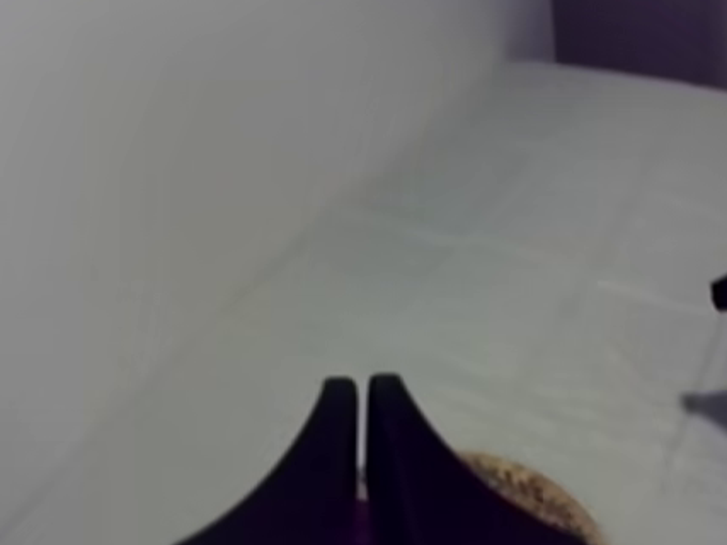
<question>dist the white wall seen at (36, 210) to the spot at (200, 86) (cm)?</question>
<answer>24.3 cm</answer>
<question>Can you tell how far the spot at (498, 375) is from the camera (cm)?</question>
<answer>71.1 cm</answer>
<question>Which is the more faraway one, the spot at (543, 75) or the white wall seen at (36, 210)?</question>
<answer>The spot at (543, 75)</answer>
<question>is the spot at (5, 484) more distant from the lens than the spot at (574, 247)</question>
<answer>No</answer>
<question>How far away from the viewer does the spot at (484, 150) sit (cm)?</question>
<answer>108.6 cm</answer>
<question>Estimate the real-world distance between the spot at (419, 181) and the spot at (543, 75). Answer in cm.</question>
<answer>43.7 cm</answer>
